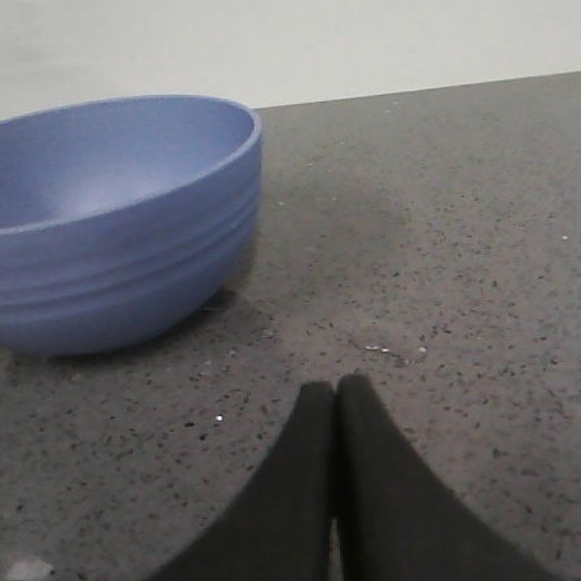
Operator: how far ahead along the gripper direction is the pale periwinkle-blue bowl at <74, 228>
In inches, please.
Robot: The forward distance from the fingertips along the tool axis to the pale periwinkle-blue bowl at <74, 228> is 3.2 in.
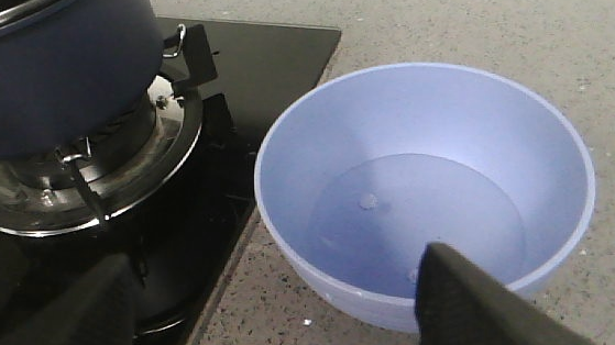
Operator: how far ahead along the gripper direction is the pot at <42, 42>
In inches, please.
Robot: The forward distance from the fingertips along the tool axis to the pot at <42, 42> is 6.8 in.
